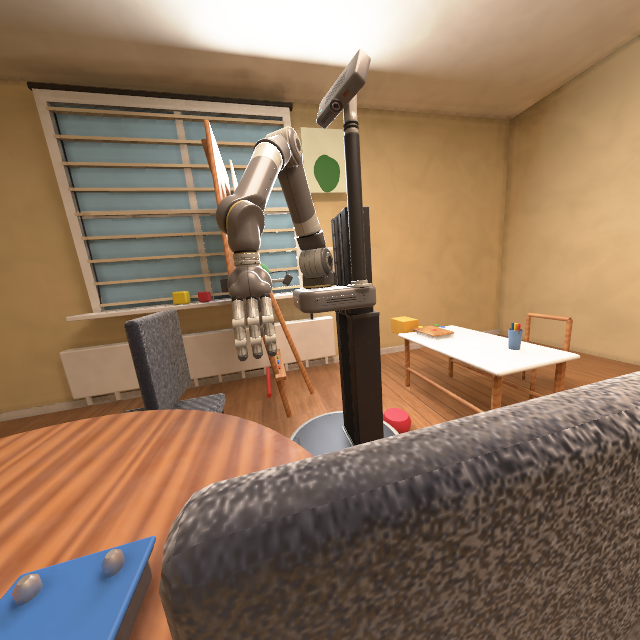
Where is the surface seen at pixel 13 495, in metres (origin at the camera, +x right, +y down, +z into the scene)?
(-0.529, 0.303, 0.393)

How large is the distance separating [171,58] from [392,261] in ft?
8.79

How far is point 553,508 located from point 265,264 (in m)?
2.45

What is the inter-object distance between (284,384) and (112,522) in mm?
1978

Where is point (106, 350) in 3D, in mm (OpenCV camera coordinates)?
(-2042, 292, 2180)

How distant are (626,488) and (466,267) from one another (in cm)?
360.0

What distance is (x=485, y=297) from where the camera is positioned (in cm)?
329.9

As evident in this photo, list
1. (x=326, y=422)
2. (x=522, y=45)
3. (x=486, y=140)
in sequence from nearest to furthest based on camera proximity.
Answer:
(x=326, y=422), (x=522, y=45), (x=486, y=140)

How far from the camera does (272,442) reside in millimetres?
466

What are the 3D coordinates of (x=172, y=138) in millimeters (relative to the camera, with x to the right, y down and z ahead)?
(-1308, -1609, 2021)

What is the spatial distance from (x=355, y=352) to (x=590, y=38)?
135.20 inches

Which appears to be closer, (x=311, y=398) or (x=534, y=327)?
(x=311, y=398)

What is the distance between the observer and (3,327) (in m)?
2.07

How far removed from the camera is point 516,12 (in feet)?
5.47

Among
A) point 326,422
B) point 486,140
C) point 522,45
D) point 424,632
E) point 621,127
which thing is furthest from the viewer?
point 486,140

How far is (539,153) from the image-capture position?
268.4 cm

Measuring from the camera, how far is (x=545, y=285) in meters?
2.79

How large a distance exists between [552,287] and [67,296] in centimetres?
519.4

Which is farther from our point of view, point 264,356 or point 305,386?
point 264,356

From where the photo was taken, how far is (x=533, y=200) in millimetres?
2800

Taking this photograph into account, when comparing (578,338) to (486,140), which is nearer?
(578,338)

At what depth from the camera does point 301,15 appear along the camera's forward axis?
5.136 ft

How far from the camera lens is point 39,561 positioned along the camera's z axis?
0.951 ft
